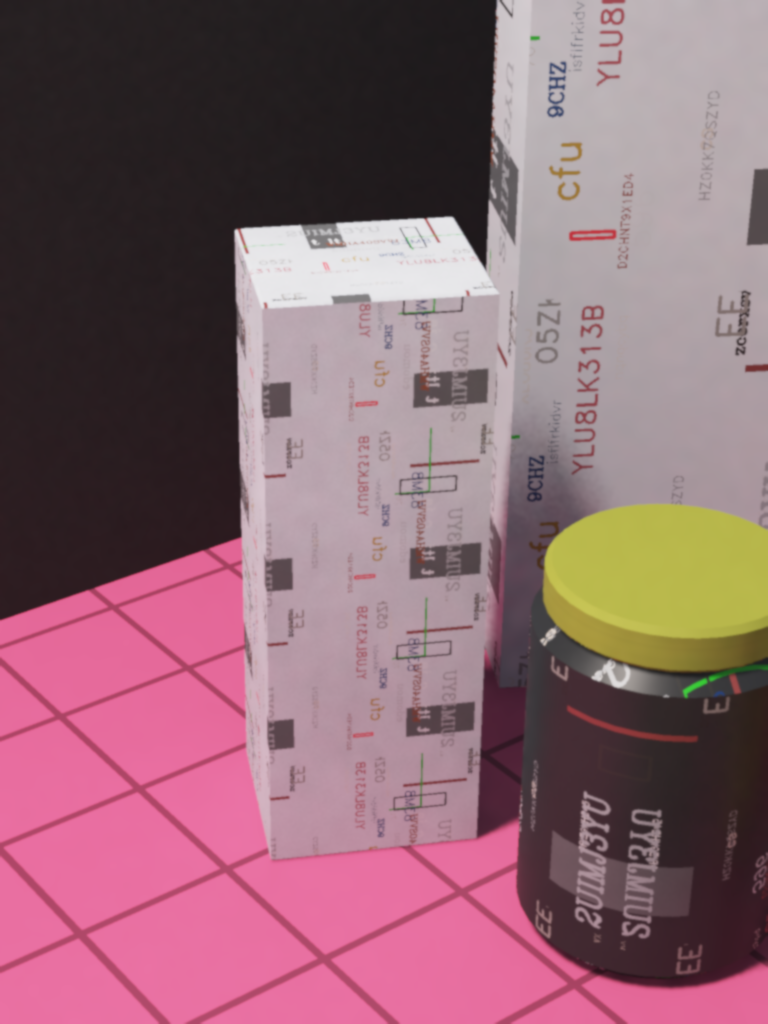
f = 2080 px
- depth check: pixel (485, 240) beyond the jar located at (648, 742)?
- Yes
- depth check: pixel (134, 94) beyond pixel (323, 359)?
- Yes
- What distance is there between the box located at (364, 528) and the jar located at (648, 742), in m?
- Somewhere around 0.112 m.
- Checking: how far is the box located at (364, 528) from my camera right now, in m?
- Depth: 0.649 m.
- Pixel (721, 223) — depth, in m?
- Estimated at 0.719 m.
